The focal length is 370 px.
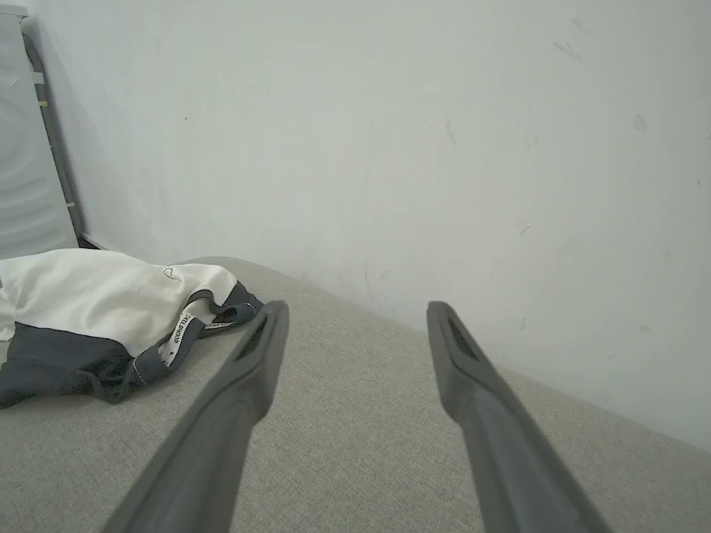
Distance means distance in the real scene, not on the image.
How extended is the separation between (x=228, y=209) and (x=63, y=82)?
97.0cm

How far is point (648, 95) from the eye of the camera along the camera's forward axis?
328 millimetres

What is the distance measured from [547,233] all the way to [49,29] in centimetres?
163.8

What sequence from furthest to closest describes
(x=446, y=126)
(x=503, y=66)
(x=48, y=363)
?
1. (x=446, y=126)
2. (x=503, y=66)
3. (x=48, y=363)

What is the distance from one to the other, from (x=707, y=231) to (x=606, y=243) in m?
0.085

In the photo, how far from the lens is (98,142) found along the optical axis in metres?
1.199

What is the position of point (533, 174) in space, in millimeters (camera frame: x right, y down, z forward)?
(203, -105, 414)

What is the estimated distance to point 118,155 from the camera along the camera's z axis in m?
1.127

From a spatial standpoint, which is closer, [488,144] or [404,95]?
[488,144]

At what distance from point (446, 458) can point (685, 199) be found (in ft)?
1.077

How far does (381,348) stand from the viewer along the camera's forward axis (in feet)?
1.325

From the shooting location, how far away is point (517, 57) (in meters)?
0.386

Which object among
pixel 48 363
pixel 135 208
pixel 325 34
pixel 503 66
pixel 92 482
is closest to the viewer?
pixel 92 482

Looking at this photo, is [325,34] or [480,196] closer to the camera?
[480,196]

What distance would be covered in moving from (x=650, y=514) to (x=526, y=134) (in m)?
0.360

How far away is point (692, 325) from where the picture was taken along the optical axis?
36.4 cm

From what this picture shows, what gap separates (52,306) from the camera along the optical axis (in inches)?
14.05

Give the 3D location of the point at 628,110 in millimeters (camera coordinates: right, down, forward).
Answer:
(263, -150, 341)

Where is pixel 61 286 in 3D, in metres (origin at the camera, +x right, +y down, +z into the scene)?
(-0.297, 0.020, 0.363)

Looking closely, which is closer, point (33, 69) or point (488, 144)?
point (488, 144)

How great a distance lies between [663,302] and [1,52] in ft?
5.919

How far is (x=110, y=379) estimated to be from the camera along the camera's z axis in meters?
0.308

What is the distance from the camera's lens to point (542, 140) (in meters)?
0.397
